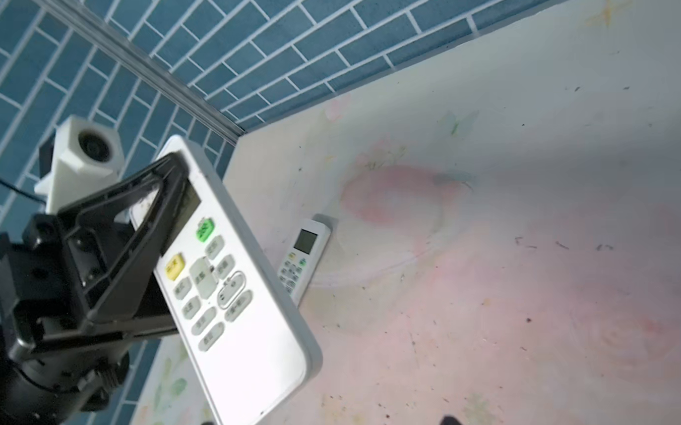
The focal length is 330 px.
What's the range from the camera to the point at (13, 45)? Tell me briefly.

Depth: 0.546 m.

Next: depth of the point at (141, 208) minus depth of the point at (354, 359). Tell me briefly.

Just about -0.158 m.

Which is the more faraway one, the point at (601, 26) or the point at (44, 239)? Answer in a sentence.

It would be the point at (601, 26).

